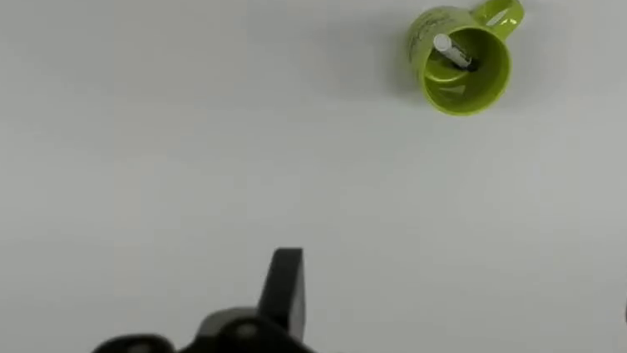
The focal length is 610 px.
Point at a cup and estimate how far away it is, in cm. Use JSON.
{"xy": [462, 90], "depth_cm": 62.3}
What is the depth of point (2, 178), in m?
0.67
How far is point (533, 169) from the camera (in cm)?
72.9
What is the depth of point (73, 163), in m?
0.67
